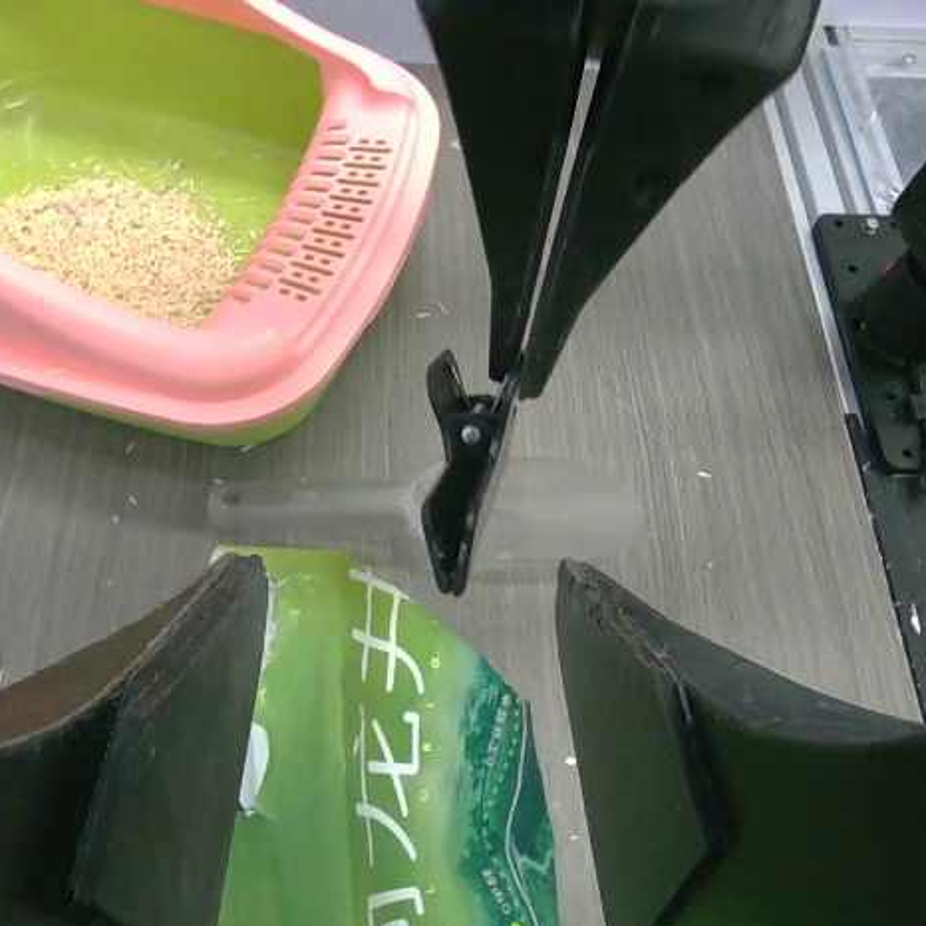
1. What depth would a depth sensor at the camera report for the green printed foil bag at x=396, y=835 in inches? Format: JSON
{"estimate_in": 9}
